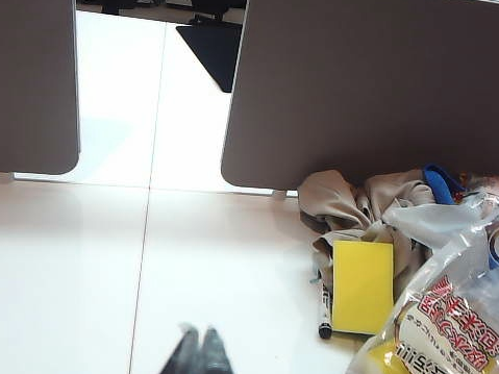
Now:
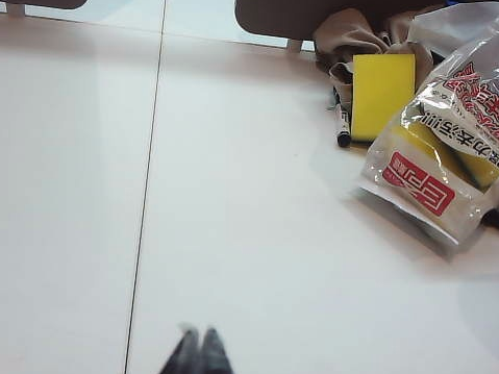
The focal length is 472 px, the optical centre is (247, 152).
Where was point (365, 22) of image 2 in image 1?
[346, 188]
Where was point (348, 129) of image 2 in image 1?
[329, 320]
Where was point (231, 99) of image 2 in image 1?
[214, 278]
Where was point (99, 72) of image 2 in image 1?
[84, 253]
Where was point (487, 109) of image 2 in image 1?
[461, 327]
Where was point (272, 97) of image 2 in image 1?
[255, 270]
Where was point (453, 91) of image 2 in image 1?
[427, 315]
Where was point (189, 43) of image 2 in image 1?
[175, 199]
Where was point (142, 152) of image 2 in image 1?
[121, 370]
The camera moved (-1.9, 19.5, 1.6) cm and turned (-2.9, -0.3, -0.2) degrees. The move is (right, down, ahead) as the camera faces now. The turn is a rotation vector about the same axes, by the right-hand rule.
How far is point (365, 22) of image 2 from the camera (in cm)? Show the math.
Match in image 1: (346, 188)
Lens distortion: small
With the camera's turn undone = (346, 188) rotated by (2.9, 0.3, 0.2) degrees = (348, 164)
Shift in y = 164 - 22 = 142 px
Pixels from centre = 164 - 152 = 12 px
Depth = (focal length * move down - pixels from centre * move ahead) / shift = (472 * 19.5 - 12 * 1.6) / 142 = (9204 - 19.2) / 142 = 9184.8 / 142 = 64.7 cm
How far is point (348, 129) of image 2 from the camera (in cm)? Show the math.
Match in image 1: (329, 320)
Lens distortion: small
With the camera's turn undone = (329, 320) rotated by (2.9, 0.3, 0.2) degrees = (330, 294)
Shift in y = 294 - 129 = 165 px
Pixels from centre = 294 - 152 = 142 px
Depth = (focal length * move down - pixels from centre * move ahead) / shift = (472 * 19.5 - 142 * 1.6) / 165 = (9204 - 227.2) / 165 = 8976.8 / 165 = 54.4 cm
